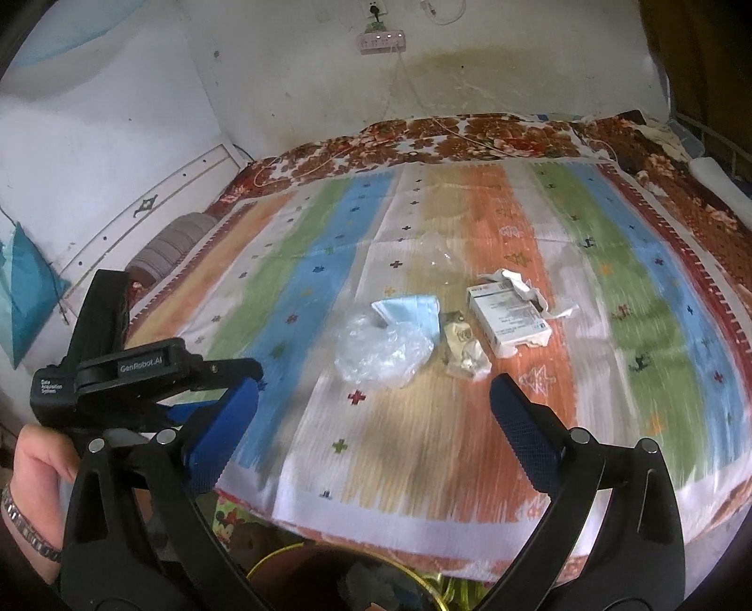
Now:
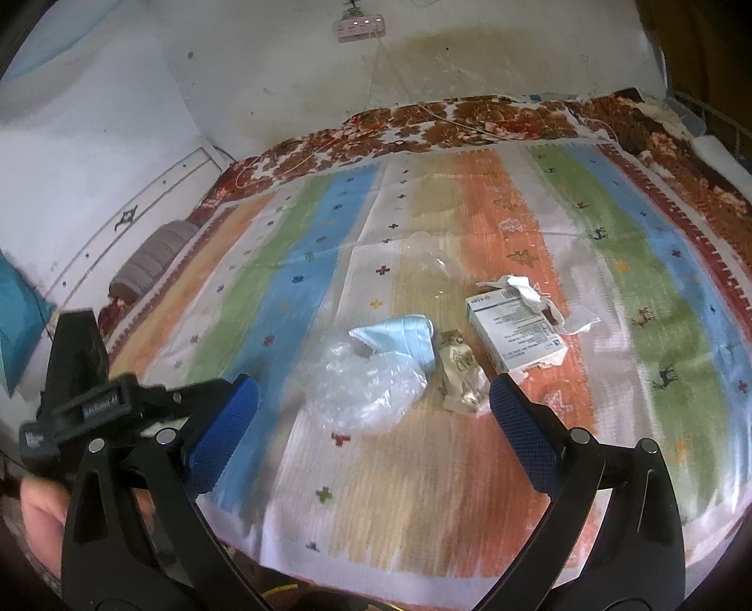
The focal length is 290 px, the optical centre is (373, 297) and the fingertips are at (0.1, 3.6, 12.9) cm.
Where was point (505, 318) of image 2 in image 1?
[499, 304]
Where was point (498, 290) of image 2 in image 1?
[495, 282]
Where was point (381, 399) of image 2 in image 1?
[395, 359]
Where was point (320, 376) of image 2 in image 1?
[344, 340]
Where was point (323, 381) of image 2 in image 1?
[346, 345]
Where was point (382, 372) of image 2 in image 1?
[397, 339]
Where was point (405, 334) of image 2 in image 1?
[417, 307]
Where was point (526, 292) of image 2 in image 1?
[518, 284]
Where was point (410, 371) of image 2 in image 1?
[420, 335]
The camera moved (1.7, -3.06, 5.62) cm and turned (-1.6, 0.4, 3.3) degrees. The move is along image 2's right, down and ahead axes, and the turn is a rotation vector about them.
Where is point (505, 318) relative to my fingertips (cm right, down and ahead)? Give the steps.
In image 1: (499, 304)
Lens distortion: too large to triangulate
Estimated depth ≈ 26.1 cm
Right of the camera ≈ 12.8 cm
Down from the camera ≈ 2.1 cm
Offset = (right, down, depth) - fingertips = (12.8, 2.1, 26.1) - (0.1, 3.6, 12.9) = (12.7, -1.5, 13.2) cm
Between the fingers? no
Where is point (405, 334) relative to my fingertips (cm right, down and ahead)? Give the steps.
In image 1: (417, 307)
Lens distortion: small
Corrected for the turn = (417, 307) rotated by (1.6, -0.4, -3.3) degrees = (415, 296)
Disparity in y = 296 - 334 = -38 px
Pixels from centre = 296 - 297 = -1 px
Depth = (focal length × move down - pixels from centre × move ahead) / disparity = (290 × (-3.06) - (-1) × 5.62) / (-38) = (-887.4 - (-5.62)) / (-38) = -881.78 / (-38) = 23.2 cm
Right of the camera = (x - centre x) × depth / focal length = (405 - 373) × 23.2 / 290 = 2.6 cm
Down from the camera = (y - centre y) × depth / focal length = (334 - 297) × 23.2 / 290 = 3.0 cm
Offset = (right, down, depth) - fingertips = (2.6, 3.0, 23.2) - (0.1, 3.6, 12.9) = (2.5, -0.6, 10.3) cm
Between the fingers? no
